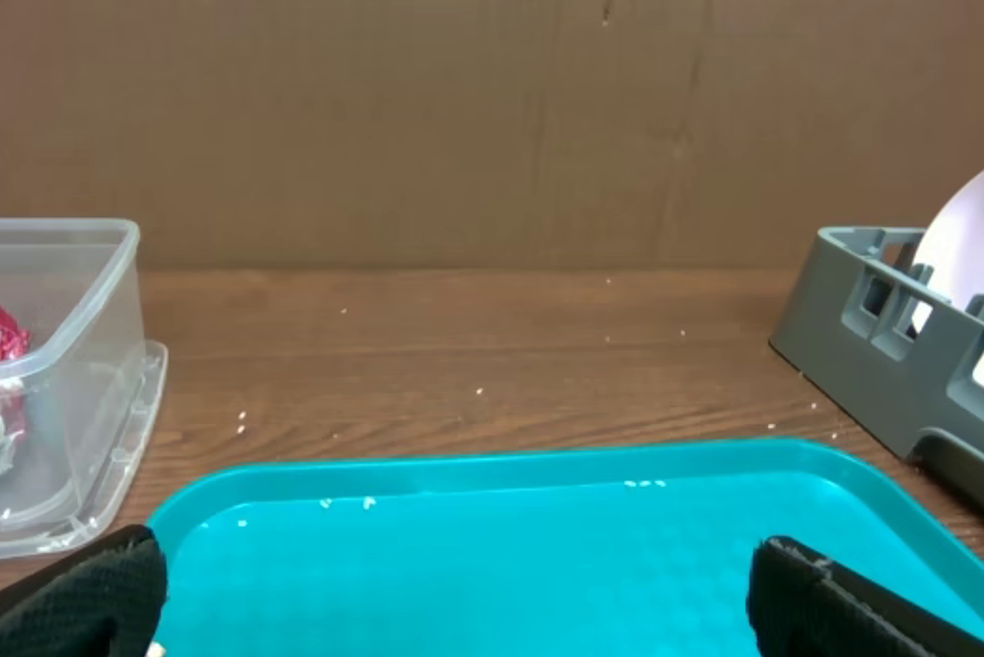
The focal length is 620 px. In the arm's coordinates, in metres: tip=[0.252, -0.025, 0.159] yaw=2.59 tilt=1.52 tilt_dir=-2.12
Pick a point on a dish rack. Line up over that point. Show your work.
Dish rack: at (977, 434)
Spot straight below the gripper: below the picture
Gap right in the picture: about 0.320 m
Gap up in the picture: about 0.228 m
Picture right, in the arm's axes = (cos(yaw), sin(yaw)) = (cos(2.59), sin(2.59)) = (-0.852, 0.524)
Picture up, in the arm's axes = (-sin(yaw), cos(yaw)) = (-0.524, -0.852)
Move = gap right * picture right + gap up * picture up = 0.320 * (-0.852, 0.524) + 0.228 * (-0.524, -0.852) = (-0.392, -0.027) m
Target = tip + move = (0.252, -0.025) + (-0.392, -0.027) = (-0.140, -0.052) m
Length of the move = sqrt((-0.392)^2 + (-0.027)^2) = 0.393 m
Lined up to begin with (within 0.02 m)? 0.393 >= 0.02, so no
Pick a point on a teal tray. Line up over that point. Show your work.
Teal tray: at (506, 567)
Spot straight below the gripper: below the picture
Gap right in the picture: about 0.036 m
Gap up in the picture: about 0.146 m
Picture right, in the arm's axes = (cos(yaw), sin(yaw)) = (cos(2.59), sin(2.59)) = (-0.852, 0.524)
Picture up, in the arm's axes = (-sin(yaw), cos(yaw)) = (-0.524, -0.852)
Move = gap right * picture right + gap up * picture up = 0.036 * (-0.852, 0.524) + 0.146 * (-0.524, -0.852) = (-0.107, -0.106) m
Target = tip + move = (0.252, -0.025) + (-0.107, -0.106) = (0.145, -0.131) m
Length of the move = sqrt((-0.107)^2 + (-0.106)^2) = 0.151 m
Lined up to begin with (within 0.02 m)? 0.151 >= 0.02, so no
